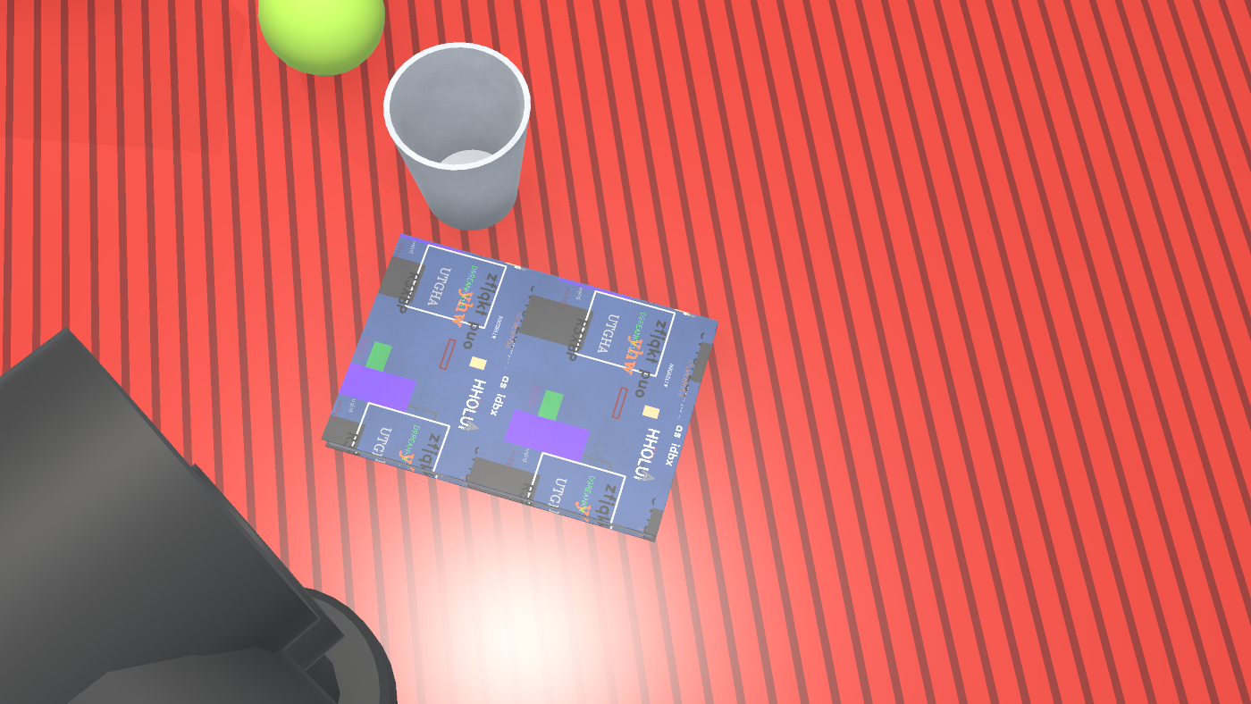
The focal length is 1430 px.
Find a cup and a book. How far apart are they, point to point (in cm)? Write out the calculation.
Cup: pixel (461, 127), depth ≈ 77.1 cm
Book: pixel (524, 386), depth ≈ 73.1 cm
Gap across the image ≈ 14.3 cm
Depth gap = 77.1 - 73.1 = 4.0 cm
Distance = √(gap across the image² + depth gap²) = √(14.3² + 4.0²) = 14.8 cm
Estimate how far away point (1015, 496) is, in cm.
72.8
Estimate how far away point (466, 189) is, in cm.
71.7
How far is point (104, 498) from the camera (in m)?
0.261
